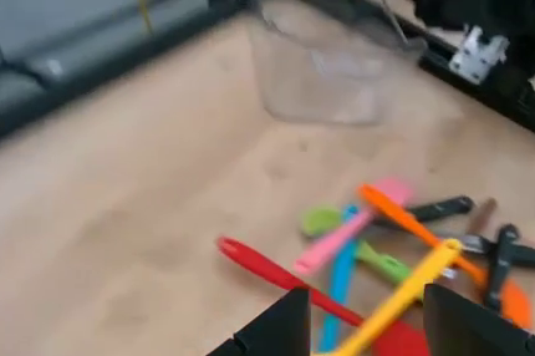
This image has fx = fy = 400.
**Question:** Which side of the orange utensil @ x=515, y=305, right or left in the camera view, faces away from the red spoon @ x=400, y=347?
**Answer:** Right.

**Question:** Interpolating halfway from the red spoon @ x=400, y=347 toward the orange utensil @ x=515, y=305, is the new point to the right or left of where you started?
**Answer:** Right.

